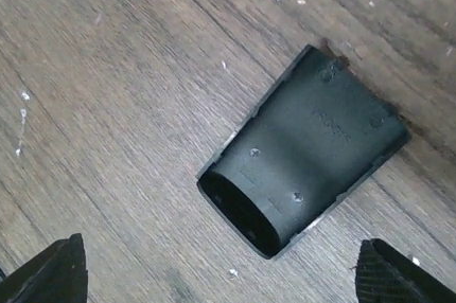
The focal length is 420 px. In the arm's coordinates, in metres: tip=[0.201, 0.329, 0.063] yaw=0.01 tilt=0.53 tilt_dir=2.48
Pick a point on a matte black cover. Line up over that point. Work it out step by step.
Matte black cover: at (319, 134)
Where the gripper would land: (295, 205)
Error right in the image ≈ 0.008 m
Error up in the image ≈ 0.025 m
Image right, in the arm's axes = (cos(yaw), sin(yaw)) = (cos(0.01), sin(0.01)) = (1.000, 0.010)
Image up, in the arm's axes = (-sin(yaw), cos(yaw)) = (-0.010, 1.000)
Move = error right × image right + error up × image up = 0.008 × (1.000, 0.010) + 0.025 × (-0.010, 1.000) = (0.008, 0.025) m
Target = tip + move = (0.201, 0.329) + (0.008, 0.025) = (0.209, 0.354) m
Distance to move = √(0.008² + 0.025²) = 0.026 m
Already lined up (within 0.02 m)? 0.026 ≥ 0.02, so no
